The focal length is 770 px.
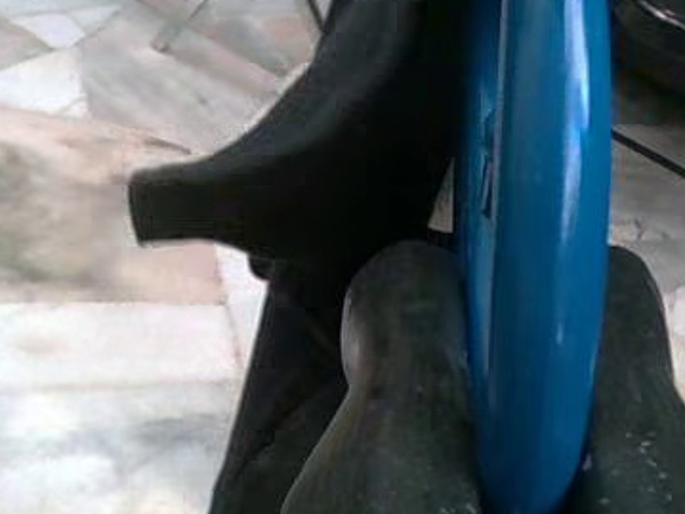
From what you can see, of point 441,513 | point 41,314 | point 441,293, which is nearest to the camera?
point 441,513

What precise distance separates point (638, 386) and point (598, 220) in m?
0.017

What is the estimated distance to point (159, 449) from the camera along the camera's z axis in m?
0.902

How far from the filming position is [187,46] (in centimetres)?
134.1

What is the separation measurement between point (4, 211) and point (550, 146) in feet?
3.674

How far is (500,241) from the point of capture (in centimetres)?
6.0

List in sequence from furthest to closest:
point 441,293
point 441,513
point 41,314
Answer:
point 41,314 > point 441,293 > point 441,513

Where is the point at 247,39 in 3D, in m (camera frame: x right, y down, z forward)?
(-0.161, -0.377, 1.377)

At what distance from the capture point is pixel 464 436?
6.2cm

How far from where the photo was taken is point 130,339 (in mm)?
984

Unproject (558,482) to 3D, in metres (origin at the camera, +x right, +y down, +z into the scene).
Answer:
(0.017, 0.018, 0.058)

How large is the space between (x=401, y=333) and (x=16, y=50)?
134.4cm

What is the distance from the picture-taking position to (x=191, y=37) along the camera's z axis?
1.357 meters

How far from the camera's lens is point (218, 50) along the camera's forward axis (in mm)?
1346

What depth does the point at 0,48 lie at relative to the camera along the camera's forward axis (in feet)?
4.164

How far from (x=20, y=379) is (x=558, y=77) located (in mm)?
972

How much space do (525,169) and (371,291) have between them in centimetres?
3.0

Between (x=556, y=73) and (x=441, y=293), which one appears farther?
(x=441, y=293)

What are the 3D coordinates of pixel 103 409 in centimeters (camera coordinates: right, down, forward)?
(-27.3, 17.8, 92.3)

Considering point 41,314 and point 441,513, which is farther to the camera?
point 41,314

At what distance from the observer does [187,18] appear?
4.456ft

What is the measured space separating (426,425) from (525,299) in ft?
0.043

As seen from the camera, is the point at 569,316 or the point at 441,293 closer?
the point at 569,316
